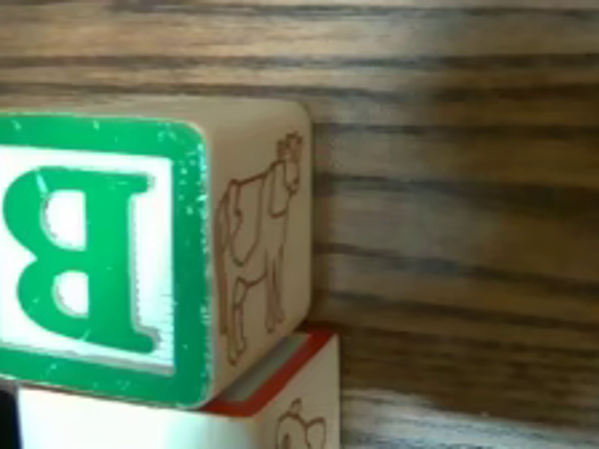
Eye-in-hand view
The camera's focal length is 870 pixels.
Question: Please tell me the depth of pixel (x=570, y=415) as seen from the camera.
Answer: 10.7 centimeters.

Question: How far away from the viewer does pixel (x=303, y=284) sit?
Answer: 11.2 centimeters.

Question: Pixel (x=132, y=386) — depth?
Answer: 9.1 centimeters.

